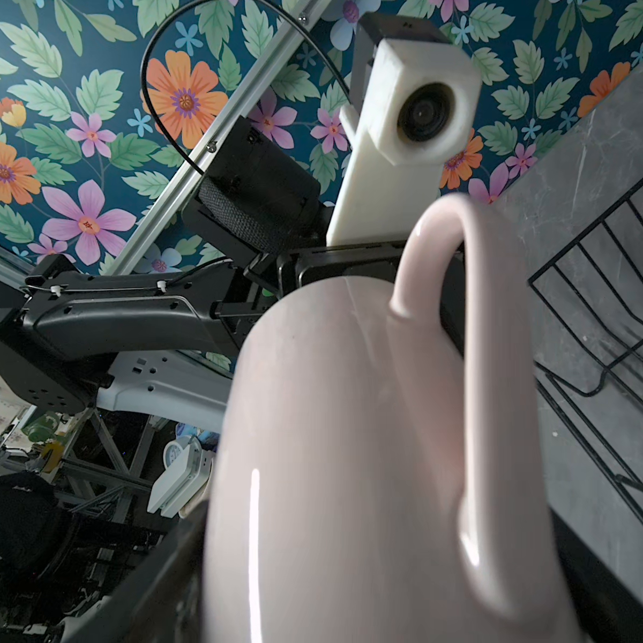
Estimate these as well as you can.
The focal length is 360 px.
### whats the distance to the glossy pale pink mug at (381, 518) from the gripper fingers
3.7 cm.

